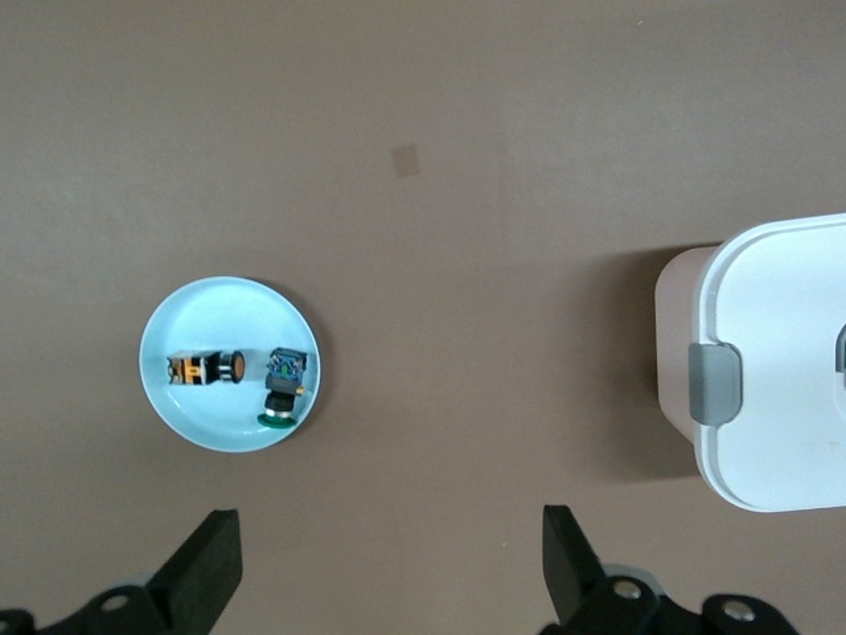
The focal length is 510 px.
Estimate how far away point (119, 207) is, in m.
0.516
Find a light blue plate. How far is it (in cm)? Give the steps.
Pixel: (216, 314)
Opposite edges: (139, 364), (319, 364)
Size in the image = 319 - 139 = 180 px
True size ≈ 18.7 cm
Distance = focal length × true size / size in the image = 510 × 18.7 / 180 = 53.0 cm
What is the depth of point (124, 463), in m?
0.560
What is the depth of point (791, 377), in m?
0.397
